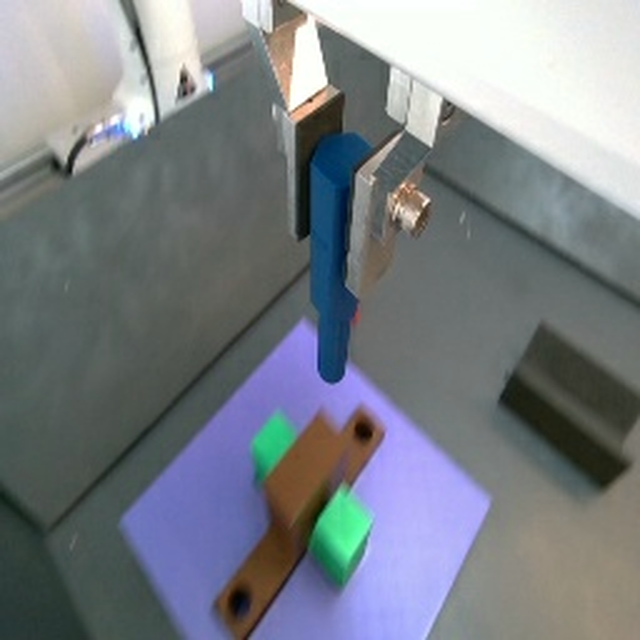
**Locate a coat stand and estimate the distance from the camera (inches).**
no coat stand visible

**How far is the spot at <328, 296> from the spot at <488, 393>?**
14.2 inches

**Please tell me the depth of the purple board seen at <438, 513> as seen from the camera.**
13.3 inches

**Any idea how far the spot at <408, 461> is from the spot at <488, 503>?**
2.9 inches

